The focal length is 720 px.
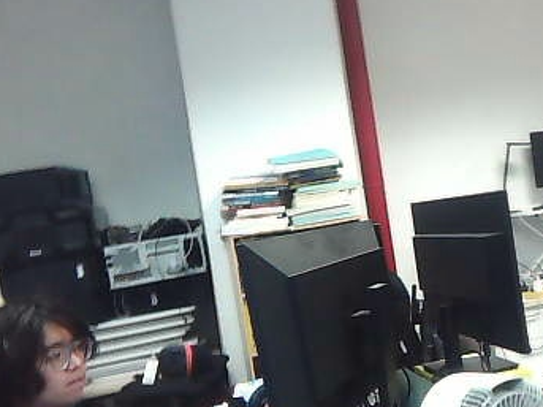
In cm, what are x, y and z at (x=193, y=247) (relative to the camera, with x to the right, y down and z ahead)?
(-37.1, 21.6, 356.6)

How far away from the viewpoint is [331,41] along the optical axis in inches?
138.98

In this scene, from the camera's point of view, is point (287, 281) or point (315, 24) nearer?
point (287, 281)

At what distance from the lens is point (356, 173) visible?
139.58 inches

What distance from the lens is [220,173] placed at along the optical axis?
3.399 metres

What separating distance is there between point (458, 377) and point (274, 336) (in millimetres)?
313

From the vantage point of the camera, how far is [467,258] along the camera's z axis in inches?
63.36

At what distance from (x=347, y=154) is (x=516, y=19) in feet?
5.207

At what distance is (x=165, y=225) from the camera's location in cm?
357.7

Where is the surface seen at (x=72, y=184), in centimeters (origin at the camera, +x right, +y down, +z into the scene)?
(-91.4, -8.4, 353.2)

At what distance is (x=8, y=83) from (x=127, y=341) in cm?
132.0

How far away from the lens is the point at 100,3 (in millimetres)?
3703

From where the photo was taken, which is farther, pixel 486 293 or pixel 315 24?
pixel 315 24

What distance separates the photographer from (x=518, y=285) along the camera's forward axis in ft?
4.621

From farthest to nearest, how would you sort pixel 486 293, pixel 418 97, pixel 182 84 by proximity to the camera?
pixel 418 97 > pixel 182 84 > pixel 486 293

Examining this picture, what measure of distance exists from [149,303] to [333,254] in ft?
7.369

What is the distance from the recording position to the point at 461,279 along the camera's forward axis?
1637mm

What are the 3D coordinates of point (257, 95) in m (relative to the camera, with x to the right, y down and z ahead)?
(-0.063, -0.503, 3.450)

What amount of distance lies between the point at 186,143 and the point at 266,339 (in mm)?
2579

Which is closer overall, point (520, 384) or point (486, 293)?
point (520, 384)

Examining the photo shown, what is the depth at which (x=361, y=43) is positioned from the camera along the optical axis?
3.864 m

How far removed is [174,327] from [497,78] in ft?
7.746

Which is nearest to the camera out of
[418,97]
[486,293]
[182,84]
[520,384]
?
[520,384]
